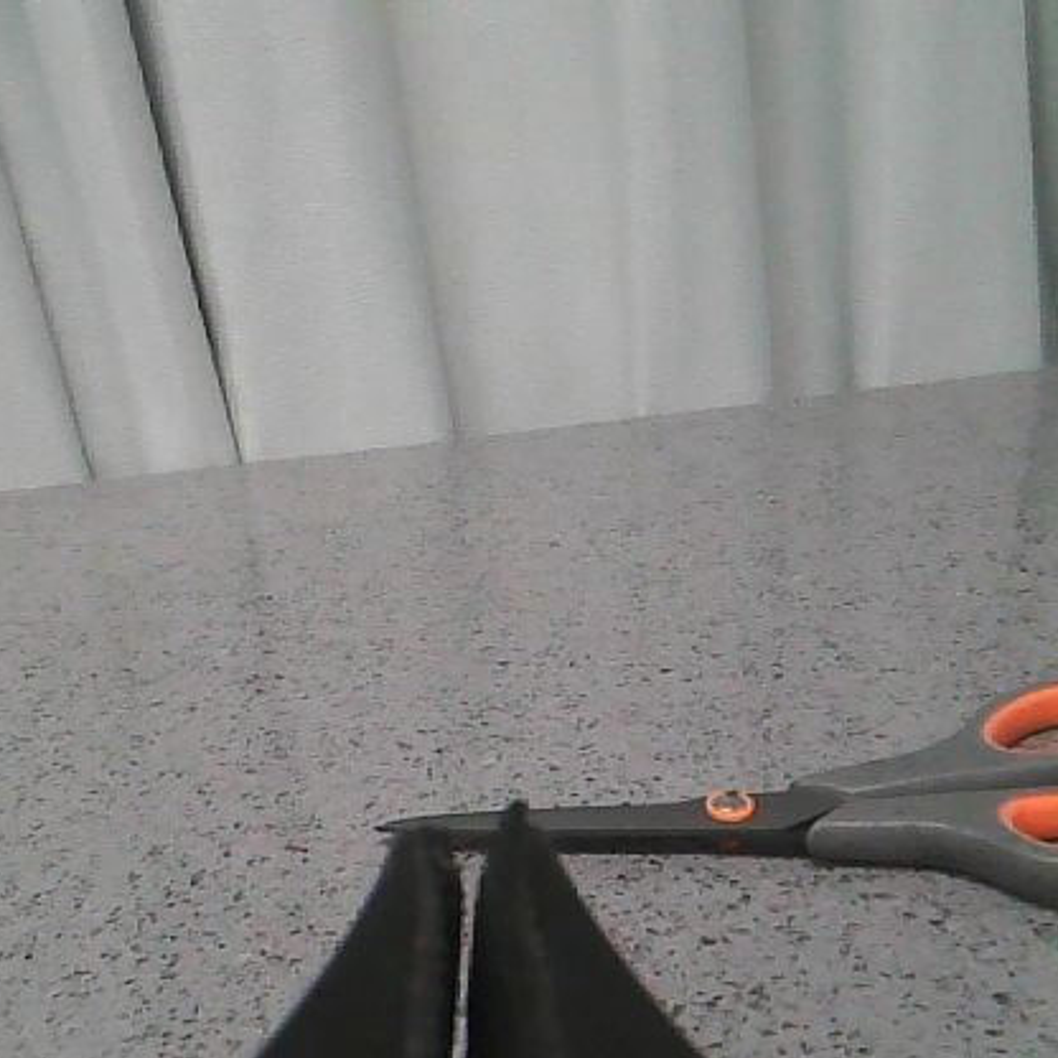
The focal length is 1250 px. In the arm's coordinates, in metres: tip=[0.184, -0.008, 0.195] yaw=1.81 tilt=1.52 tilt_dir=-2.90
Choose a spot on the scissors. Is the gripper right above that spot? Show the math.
Scissors: at (990, 807)
Spot straight below the gripper: below the image
Offset right in the image ≈ 0.107 m
Offset up in the image ≈ 0.129 m
Image right, in the arm's axes = (cos(yaw), sin(yaw)) = (cos(1.81), sin(1.81)) = (-0.237, 0.972)
Image up, in the arm's axes = (-sin(yaw), cos(yaw)) = (-0.972, -0.237)
Move = offset right × image right + offset up × image up = 0.107 × (-0.237, 0.972) + 0.129 × (-0.972, -0.237) = (-0.151, 0.073) m
Target = tip + move = (0.184, -0.008) + (-0.151, 0.073) = (0.033, 0.065) m
Distance to move = √((-0.151)² + 0.073²) = 0.168 m
Lined up (within 0.02 m)? 0.168 ≥ 0.02, so no
